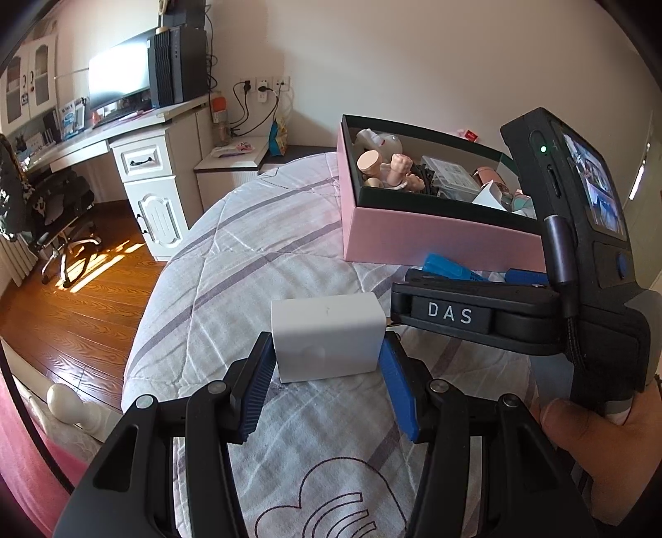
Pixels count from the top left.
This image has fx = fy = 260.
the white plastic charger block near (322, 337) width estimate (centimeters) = 4.6
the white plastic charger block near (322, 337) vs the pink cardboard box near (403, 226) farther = pink cardboard box
